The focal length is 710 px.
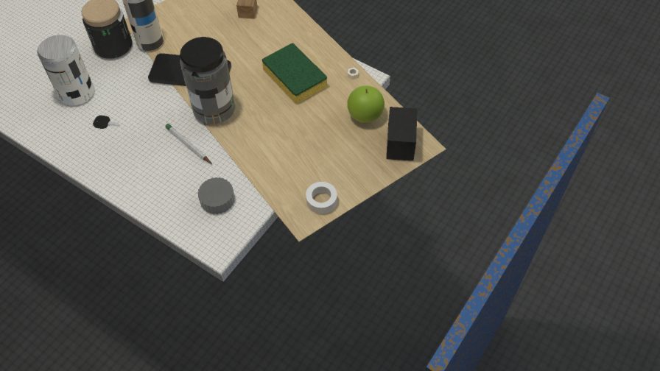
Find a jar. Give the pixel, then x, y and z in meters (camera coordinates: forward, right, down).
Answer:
(207, 79), at (1.179, -0.204, -0.176)

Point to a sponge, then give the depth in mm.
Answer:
(295, 73), 1311 mm

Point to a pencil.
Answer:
(187, 143)

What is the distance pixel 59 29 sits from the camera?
1425mm

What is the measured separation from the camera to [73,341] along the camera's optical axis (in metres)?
1.779

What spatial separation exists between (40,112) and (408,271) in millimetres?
1003

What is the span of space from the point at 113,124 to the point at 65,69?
0.404ft

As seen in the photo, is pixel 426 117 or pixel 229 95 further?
pixel 426 117

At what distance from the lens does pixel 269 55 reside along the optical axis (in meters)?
1.337

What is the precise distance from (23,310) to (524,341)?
127.5 cm

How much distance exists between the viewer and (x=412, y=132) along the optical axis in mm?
1200

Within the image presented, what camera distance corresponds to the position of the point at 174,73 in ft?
4.398

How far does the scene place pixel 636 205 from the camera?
6.510ft

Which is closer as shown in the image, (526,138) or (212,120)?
(212,120)

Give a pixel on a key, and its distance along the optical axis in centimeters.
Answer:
(103, 122), 128.6 centimeters

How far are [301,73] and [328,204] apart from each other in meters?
0.286

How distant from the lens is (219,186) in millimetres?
1181

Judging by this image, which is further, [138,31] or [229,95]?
[138,31]

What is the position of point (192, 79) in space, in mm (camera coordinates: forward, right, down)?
(1183, -229, -176)

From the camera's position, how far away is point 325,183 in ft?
3.886

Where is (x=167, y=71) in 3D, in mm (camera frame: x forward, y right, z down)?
(1344, -307, -215)
